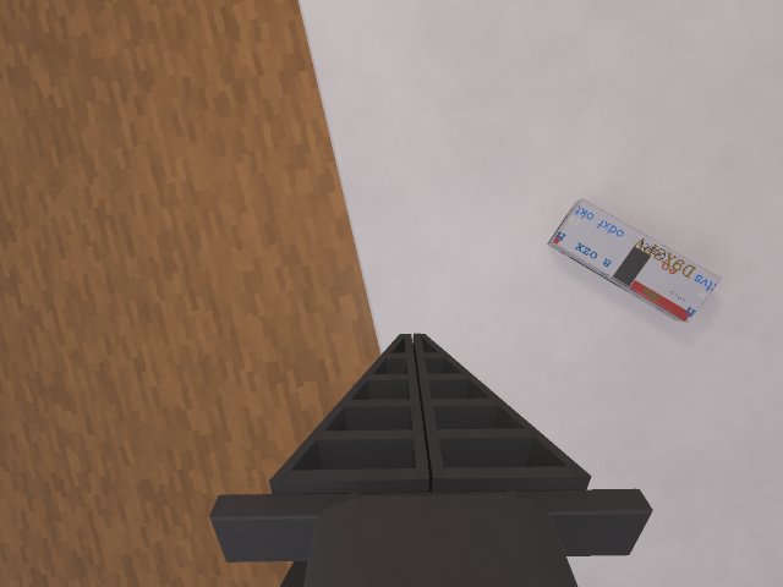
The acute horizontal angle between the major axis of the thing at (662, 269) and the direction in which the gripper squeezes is 32°.
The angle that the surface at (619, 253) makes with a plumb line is 90°.
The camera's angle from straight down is 10°.
